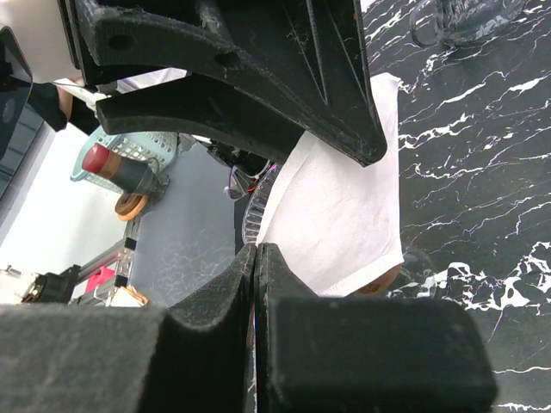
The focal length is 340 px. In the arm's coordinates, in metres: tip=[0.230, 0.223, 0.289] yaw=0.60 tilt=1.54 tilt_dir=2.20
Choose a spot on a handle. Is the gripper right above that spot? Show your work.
Handle: at (411, 23)
Going straight down, the gripper lands at: (302, 275)
Offset right in the image ≈ 0.105 m
Offset up in the image ≈ 0.395 m
Image right, in the arm's axes = (cos(yaw), sin(yaw)) = (cos(0.60), sin(0.60)) = (0.825, 0.565)
Image up, in the arm's axes = (-sin(yaw), cos(yaw)) = (-0.565, 0.825)
Move = offset right × image right + offset up × image up = 0.105 × (0.825, 0.565) + 0.395 × (-0.565, 0.825) = (-0.137, 0.385) m
Goal = tip + move = (0.230, 0.223) + (-0.137, 0.385) = (0.093, 0.608) m
Distance to move = √((-0.137)² + 0.385²) = 0.409 m
Lined up (within 0.02 m)? 0.409 ≥ 0.02, so no
